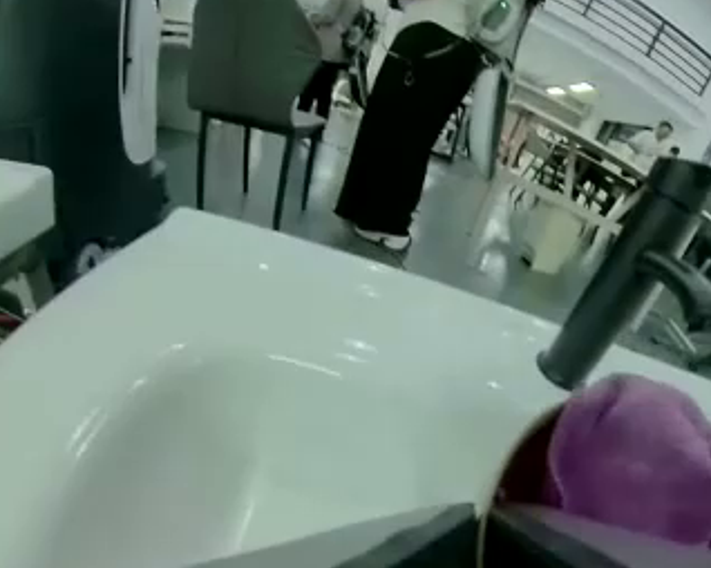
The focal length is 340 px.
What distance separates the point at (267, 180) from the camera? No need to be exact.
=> 184 centimetres
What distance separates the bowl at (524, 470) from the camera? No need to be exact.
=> 10 centimetres
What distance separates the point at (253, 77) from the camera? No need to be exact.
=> 99 centimetres
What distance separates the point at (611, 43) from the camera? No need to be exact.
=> 361 centimetres
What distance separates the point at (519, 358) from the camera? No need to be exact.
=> 23 centimetres
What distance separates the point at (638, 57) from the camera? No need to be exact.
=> 352 centimetres
